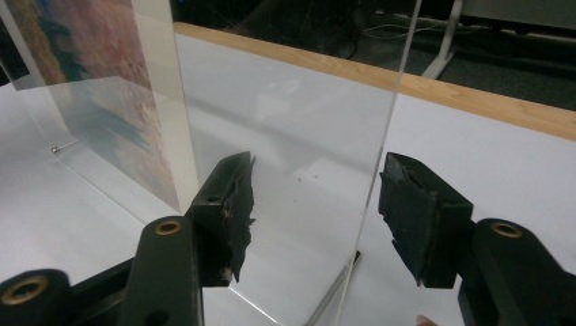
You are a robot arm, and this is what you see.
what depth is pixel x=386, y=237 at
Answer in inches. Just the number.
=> 8.7
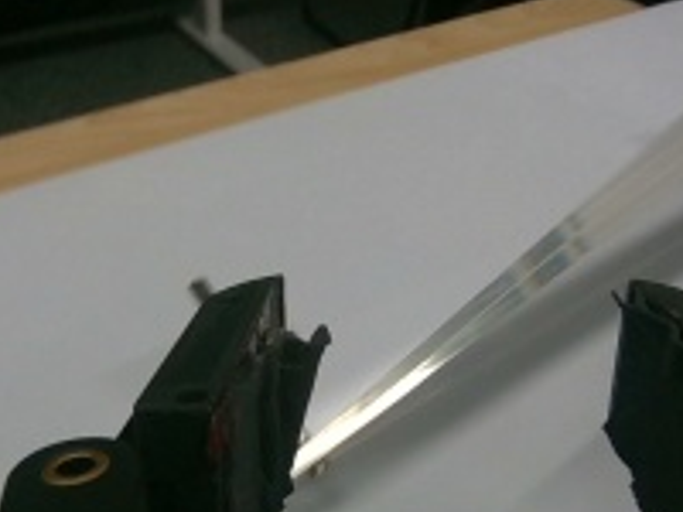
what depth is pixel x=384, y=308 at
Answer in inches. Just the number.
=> 11.6
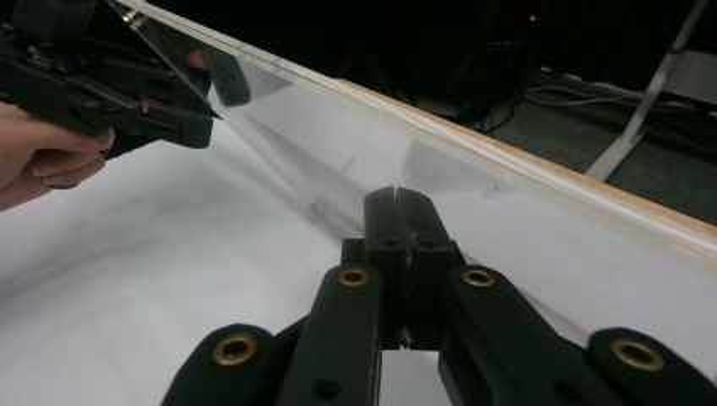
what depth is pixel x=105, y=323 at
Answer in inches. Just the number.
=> 11.4
